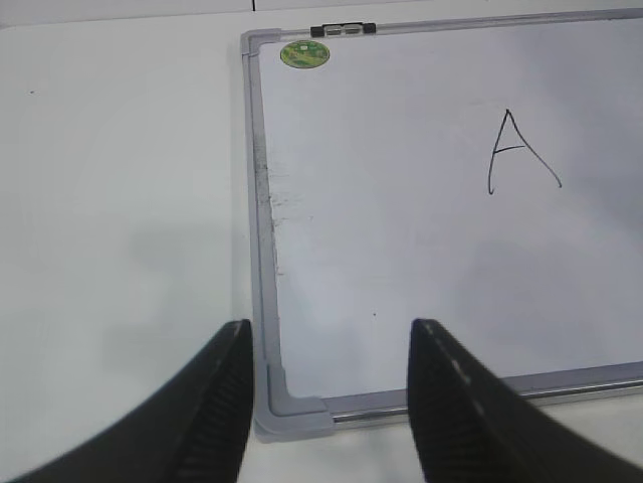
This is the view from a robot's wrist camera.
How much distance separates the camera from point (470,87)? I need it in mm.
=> 503 mm
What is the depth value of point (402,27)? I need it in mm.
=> 574 mm
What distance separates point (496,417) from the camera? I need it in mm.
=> 76 mm
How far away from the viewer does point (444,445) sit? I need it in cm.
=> 9.1 cm
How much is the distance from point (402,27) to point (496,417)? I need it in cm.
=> 56.4 cm
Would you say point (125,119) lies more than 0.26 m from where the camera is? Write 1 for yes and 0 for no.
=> 1
